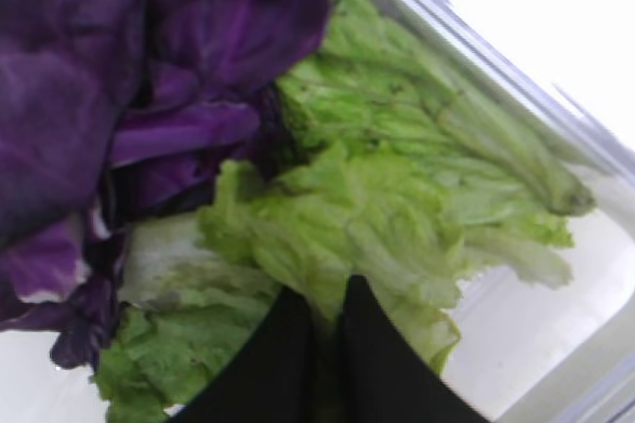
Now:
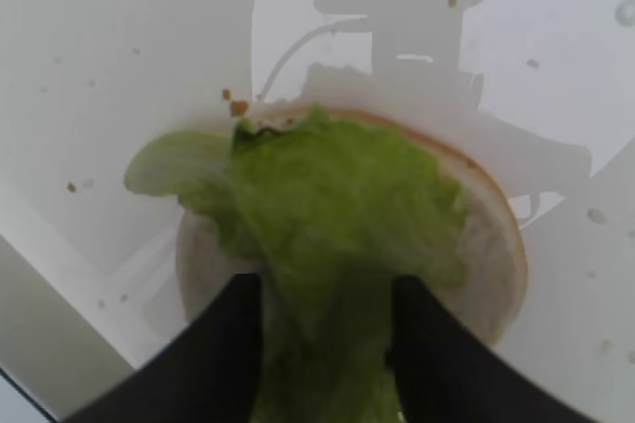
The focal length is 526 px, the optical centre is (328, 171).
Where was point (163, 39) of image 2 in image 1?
out of view
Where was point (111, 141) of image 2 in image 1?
out of view
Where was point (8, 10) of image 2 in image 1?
out of view
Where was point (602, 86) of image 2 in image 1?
out of view
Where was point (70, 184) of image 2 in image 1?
out of view
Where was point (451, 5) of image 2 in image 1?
out of view
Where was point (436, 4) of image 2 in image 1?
out of view
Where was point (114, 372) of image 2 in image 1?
out of view
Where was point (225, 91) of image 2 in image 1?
out of view
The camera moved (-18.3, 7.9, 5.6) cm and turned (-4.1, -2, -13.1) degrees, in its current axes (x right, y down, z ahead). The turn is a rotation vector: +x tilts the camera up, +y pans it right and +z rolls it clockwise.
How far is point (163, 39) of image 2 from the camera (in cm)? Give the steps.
Match in image 1: out of view, so can't triangulate
Depth ≈ 13.4 cm
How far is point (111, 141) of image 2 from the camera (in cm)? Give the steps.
Match in image 1: out of view, so can't triangulate
Depth ≈ 14.6 cm
